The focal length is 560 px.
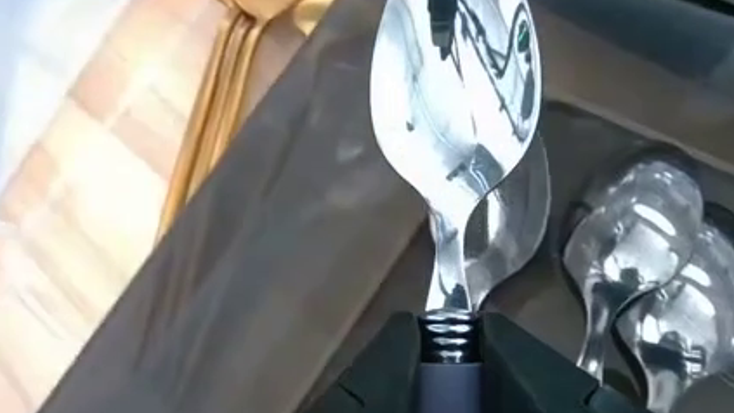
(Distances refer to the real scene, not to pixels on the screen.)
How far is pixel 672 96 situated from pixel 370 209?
0.331 feet

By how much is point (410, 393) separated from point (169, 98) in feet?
0.66

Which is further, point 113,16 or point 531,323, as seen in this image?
point 113,16

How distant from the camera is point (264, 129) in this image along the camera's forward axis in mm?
217

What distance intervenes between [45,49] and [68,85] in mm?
29

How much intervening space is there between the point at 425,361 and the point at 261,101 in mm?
148

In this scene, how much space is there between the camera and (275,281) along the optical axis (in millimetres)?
194

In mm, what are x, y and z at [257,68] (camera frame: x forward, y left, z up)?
(227, 42, 54)

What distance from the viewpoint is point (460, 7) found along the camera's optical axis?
0.10 metres

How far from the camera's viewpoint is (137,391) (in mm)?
196

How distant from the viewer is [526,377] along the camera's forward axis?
0.07 m

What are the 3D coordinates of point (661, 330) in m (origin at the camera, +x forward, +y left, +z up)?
(0.136, -0.075, -0.031)

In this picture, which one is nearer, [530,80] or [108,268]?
[530,80]

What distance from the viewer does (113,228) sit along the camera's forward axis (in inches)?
8.90

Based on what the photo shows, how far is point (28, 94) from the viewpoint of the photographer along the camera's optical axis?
0.885ft

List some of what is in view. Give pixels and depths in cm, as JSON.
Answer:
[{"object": "dark bin", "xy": [287, 252], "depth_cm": 19.6}, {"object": "silver spoon", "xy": [457, 78], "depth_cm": 10.3}]

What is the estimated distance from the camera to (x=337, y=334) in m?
0.18

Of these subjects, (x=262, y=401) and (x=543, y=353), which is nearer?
(x=543, y=353)
